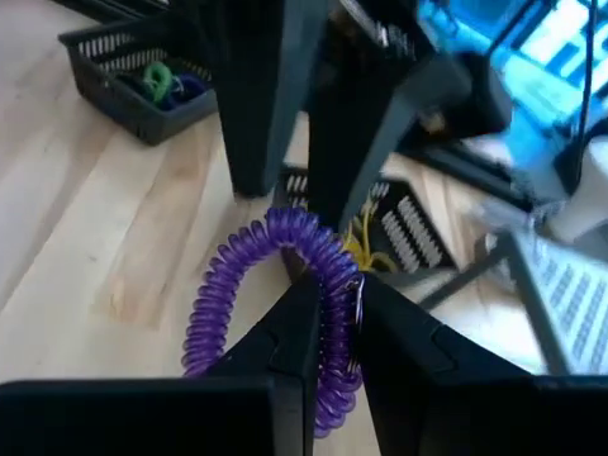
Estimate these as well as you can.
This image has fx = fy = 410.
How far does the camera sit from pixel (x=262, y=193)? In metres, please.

0.106

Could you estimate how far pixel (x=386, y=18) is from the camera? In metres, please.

0.148

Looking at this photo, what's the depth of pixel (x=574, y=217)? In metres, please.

0.428

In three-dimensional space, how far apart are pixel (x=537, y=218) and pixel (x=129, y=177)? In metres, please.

0.423

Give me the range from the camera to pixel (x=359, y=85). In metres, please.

0.153

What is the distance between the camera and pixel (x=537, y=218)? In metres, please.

0.459

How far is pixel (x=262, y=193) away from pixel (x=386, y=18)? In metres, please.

0.088

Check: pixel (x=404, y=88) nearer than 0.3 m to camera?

Yes

